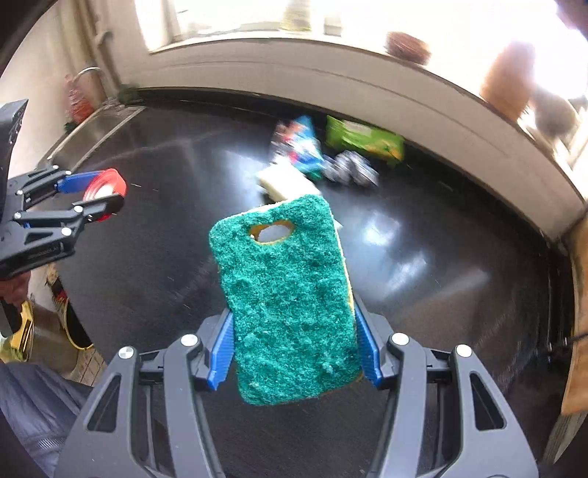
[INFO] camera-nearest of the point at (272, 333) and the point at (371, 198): the point at (272, 333)
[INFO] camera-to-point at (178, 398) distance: 4.6cm
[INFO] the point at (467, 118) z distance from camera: 24.5cm
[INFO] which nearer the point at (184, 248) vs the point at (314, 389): the point at (314, 389)
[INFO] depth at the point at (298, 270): 9.9cm
